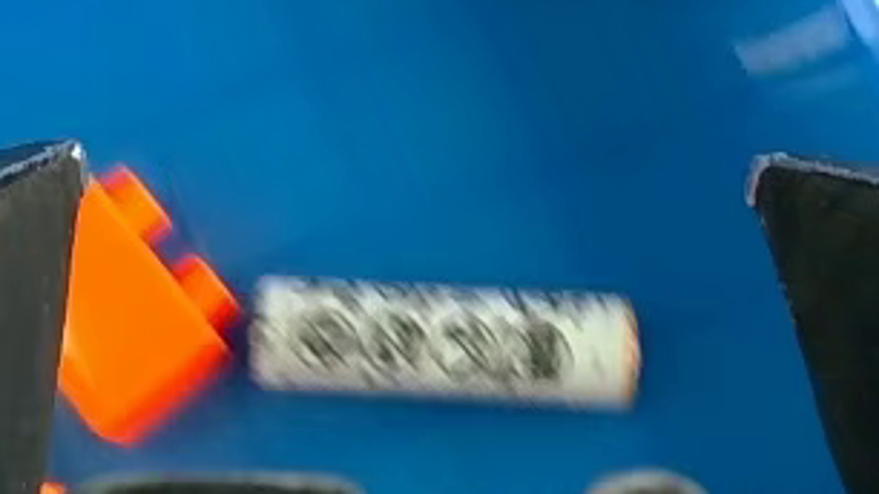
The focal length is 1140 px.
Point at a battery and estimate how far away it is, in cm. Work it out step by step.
Location: (328, 334)
Edge pixels: (251, 332), (638, 354)
Apparent span = √((638 − 251)² + (354 − 332)²) = 388 px
Real span ≈ 4.7 cm
Distance from the camera = focal length × real span / apparent span = 1140 × 4.7 / 388 = 13.8 cm
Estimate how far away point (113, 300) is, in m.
0.137
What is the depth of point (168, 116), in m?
0.160
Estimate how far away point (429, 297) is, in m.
0.141
